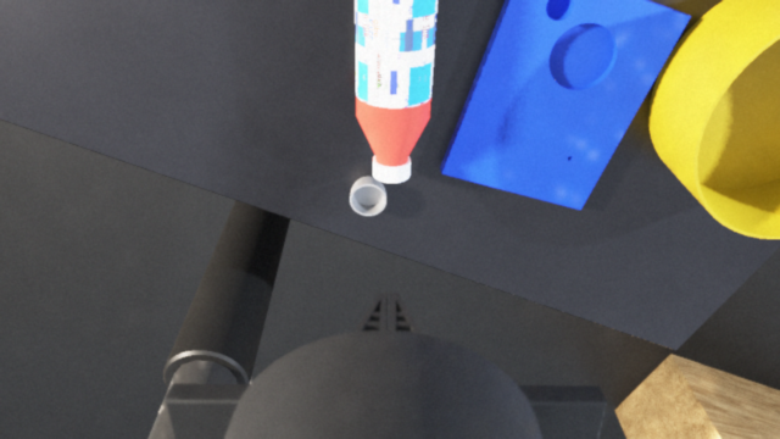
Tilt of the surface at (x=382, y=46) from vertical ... 70°
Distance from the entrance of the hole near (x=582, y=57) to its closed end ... 0.007 meters
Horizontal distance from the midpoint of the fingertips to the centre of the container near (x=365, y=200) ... 0.125 meters
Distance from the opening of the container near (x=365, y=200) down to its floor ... 0.013 meters
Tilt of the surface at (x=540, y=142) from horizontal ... 0°
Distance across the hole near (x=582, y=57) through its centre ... 0.050 meters
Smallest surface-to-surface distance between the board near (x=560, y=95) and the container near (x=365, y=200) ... 0.050 meters
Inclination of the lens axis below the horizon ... 57°
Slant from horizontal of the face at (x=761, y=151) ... 0°
